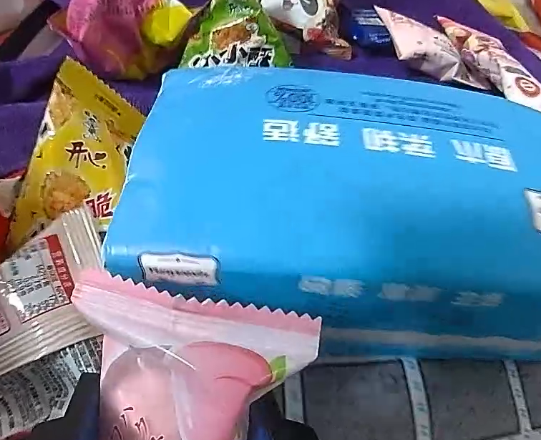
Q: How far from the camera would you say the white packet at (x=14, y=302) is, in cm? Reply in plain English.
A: Looks like 11.5 centimeters.
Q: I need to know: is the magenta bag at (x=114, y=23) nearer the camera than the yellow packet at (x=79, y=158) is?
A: No
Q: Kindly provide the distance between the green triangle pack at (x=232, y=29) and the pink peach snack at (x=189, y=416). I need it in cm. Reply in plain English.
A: roughly 18.7 centimeters
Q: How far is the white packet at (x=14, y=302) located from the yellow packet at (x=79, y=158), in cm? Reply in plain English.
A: That's roughly 5.1 centimeters.
